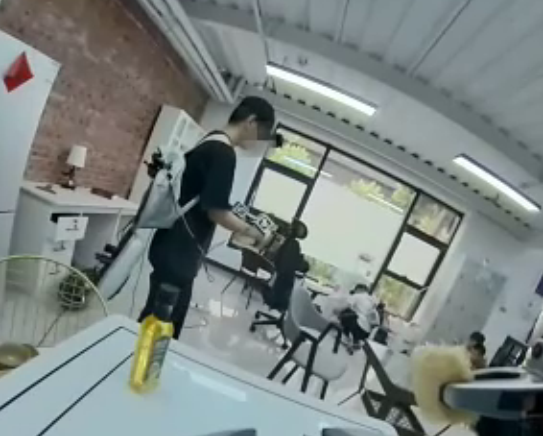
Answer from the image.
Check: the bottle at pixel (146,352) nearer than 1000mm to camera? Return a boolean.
True

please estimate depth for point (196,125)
About 412.7cm.

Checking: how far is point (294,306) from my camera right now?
About 174.5cm.

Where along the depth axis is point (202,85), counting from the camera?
About 434.0cm.

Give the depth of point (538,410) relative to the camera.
About 16.2cm.

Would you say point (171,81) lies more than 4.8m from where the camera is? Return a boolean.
False

